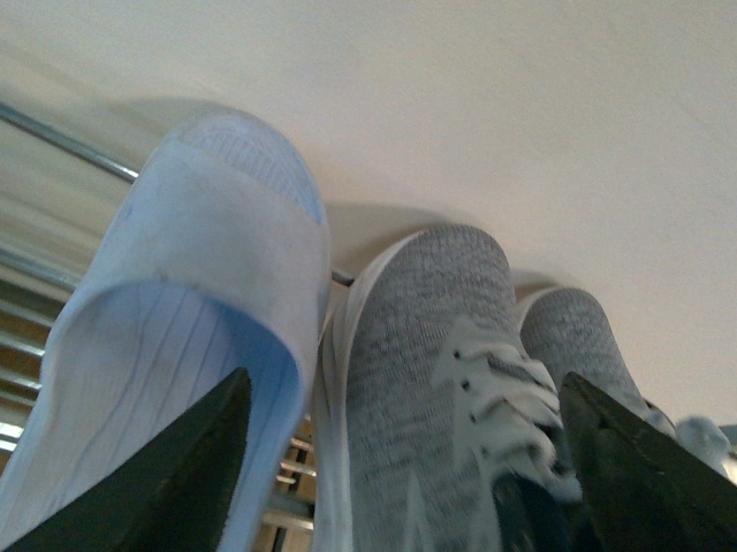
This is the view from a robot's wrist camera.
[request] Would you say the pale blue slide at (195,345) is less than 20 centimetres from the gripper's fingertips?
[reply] yes
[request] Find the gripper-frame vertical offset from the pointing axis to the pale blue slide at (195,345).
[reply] down by 2.5 centimetres
